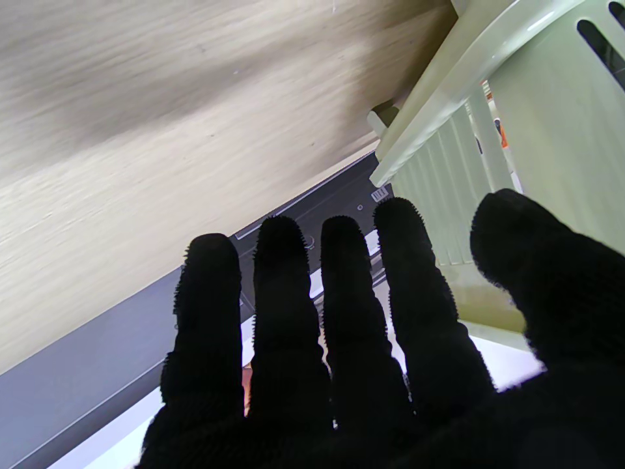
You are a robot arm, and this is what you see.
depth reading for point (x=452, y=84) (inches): 7.4
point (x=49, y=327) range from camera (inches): 16.2
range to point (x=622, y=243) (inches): 5.3
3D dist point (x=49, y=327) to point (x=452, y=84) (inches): 18.1
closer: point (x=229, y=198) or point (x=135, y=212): point (x=135, y=212)
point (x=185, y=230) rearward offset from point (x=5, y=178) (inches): 8.3
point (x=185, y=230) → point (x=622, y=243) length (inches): 13.4
